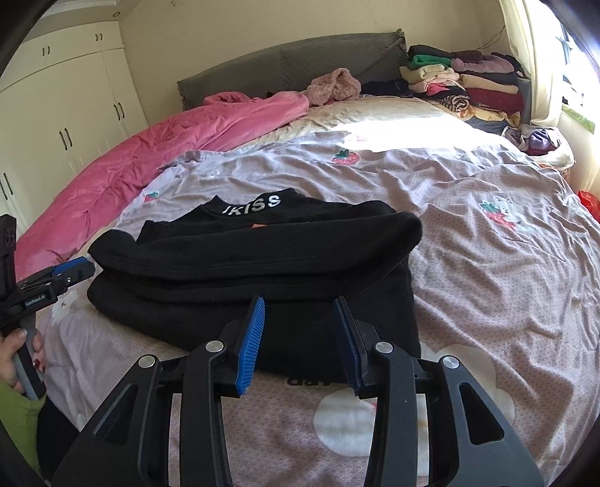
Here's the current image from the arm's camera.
Query: From this vantage point, how far off is the surface at x=397, y=304?
A. 276 mm
B. 152 mm
C. 83 mm
Result: B. 152 mm
Query: 3000 mm — is the surface at x=315, y=110 closer than that to the camera?
A. Yes
B. No
Result: A. Yes
Query: What's the z-distance of the surface at x=373, y=79 from the camera?
A. 3427 mm
B. 1435 mm
C. 2217 mm
D. 5296 mm
Result: B. 1435 mm
